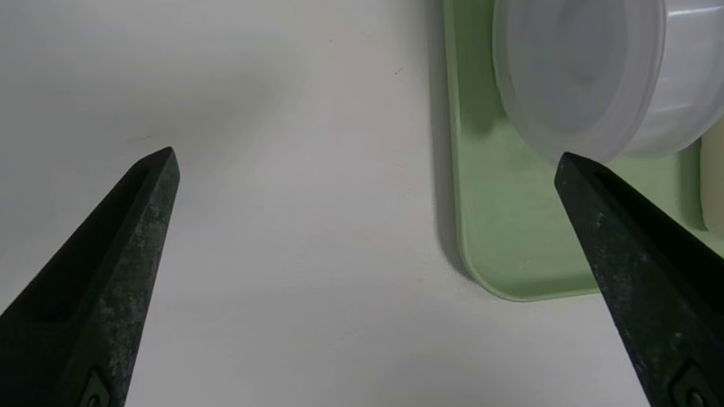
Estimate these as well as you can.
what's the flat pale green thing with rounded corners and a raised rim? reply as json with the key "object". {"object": "tray"}
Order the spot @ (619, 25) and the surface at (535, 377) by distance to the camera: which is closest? spot @ (619, 25)
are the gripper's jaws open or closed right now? open
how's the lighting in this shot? it's fairly dim and soft, with the corners looking darker than the middle.
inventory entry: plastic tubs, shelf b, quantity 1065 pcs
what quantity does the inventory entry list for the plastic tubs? the entry lists 1065 pcs of plastic tubs.
